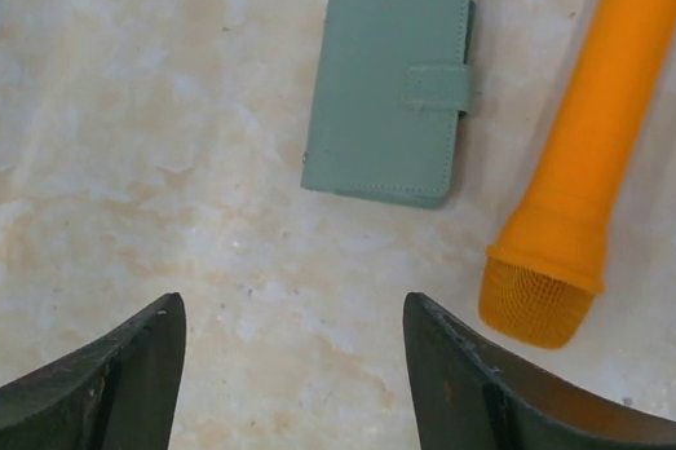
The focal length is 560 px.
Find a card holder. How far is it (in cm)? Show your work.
Pixel: (394, 82)
Opposite edges: (317, 74), (470, 98)
Size in the image = √((470 − 317)² + (98 − 74)²) = 155 px
Physical size ≈ 8.0 cm
Distance from the camera = focal length × physical size ÷ size in the image = 560 × 8.0 ÷ 155 = 28.9 cm
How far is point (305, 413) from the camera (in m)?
0.30
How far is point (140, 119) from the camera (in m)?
0.35
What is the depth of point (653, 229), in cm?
24.7
